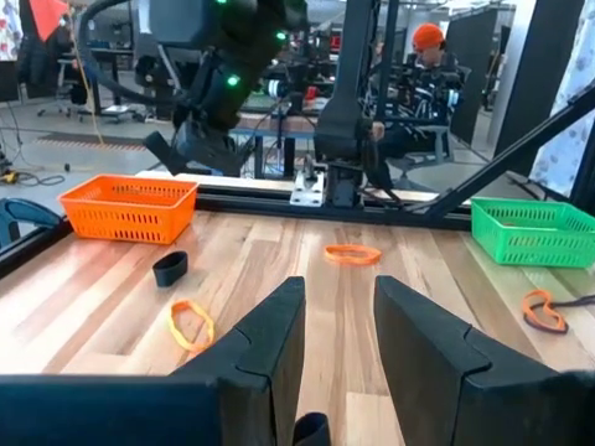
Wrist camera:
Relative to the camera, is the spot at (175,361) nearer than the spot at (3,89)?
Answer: yep
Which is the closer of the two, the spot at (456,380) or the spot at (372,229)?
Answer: spot at (456,380)
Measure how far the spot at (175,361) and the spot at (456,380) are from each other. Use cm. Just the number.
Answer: 31.0
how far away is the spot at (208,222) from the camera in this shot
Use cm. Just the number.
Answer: 59.7
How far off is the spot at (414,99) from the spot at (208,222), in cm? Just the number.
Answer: 164.5
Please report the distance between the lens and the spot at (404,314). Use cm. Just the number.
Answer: 8.1
